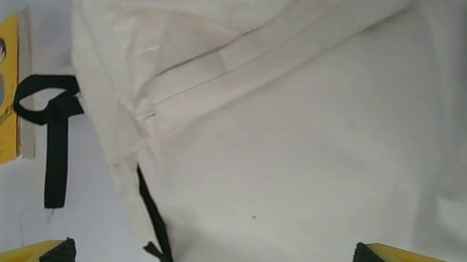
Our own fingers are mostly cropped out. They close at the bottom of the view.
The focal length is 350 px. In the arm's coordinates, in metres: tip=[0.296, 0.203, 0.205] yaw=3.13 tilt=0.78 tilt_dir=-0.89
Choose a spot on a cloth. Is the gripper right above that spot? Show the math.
Cloth: pixel (283, 122)
Where the gripper would land: (337, 209)
Offset right in the picture ≈ -0.035 m
Offset up in the picture ≈ 0.055 m
Picture right, in the arm's axes = (cos(yaw), sin(yaw)) = (cos(3.13), sin(3.13)) = (-1.000, 0.012)
Picture up, in the arm's axes = (-sin(yaw), cos(yaw)) = (-0.012, -1.000)
Move = offset right × picture right + offset up × picture up = -0.035 × (-1.000, 0.012) + 0.055 × (-0.012, -1.000) = (0.034, -0.055) m
New position = tip + move = (0.296, 0.203) + (0.034, -0.055) = (0.330, 0.148) m
Length of the move = √(0.034² + (-0.055)²) = 0.065 m
Lined up (within 0.02 m)? 0.065 ≥ 0.02, so no
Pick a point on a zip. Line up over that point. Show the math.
Zip: pixel (220, 62)
Where the gripper would land: (337, 209)
Offset right in the picture ≈ -0.078 m
Offset up in the picture ≈ 0.100 m
Picture right, in the arm's axes = (cos(yaw), sin(yaw)) = (cos(3.13), sin(3.13)) = (-1.000, 0.012)
Picture up, in the arm's axes = (-sin(yaw), cos(yaw)) = (-0.012, -1.000)
Move = offset right × picture right + offset up × picture up = -0.078 × (-1.000, 0.012) + 0.100 × (-0.012, -1.000) = (0.077, -0.101) m
New position = tip + move = (0.296, 0.203) + (0.077, -0.101) = (0.373, 0.102) m
Length of the move = √(0.077² + (-0.101)²) = 0.127 m
Lined up already (within 0.02 m)? 0.127 ≥ 0.02, so no
